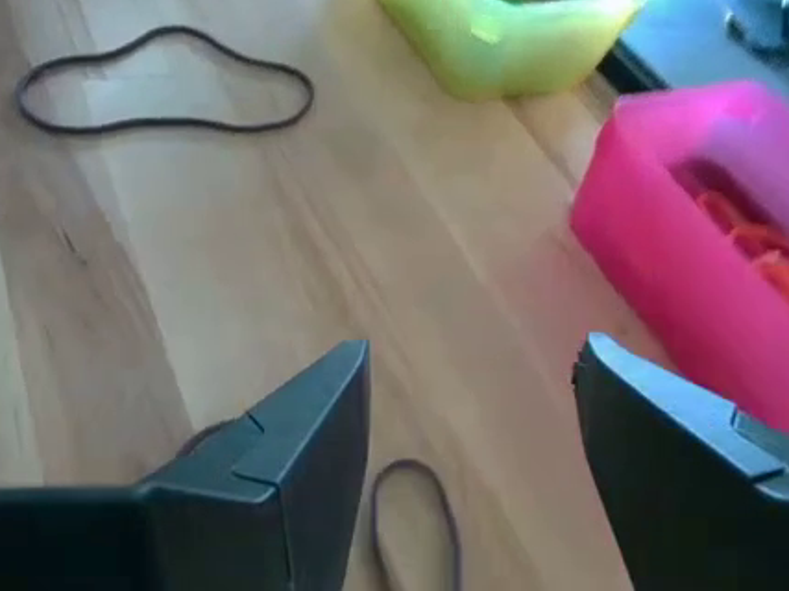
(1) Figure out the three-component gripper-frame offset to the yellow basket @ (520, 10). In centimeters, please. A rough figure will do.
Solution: 4 right, then 7 up, then 24 forward
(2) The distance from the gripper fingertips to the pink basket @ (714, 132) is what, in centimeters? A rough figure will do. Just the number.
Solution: 29
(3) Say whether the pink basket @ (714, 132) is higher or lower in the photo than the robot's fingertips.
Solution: higher
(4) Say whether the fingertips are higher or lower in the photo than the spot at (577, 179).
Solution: lower
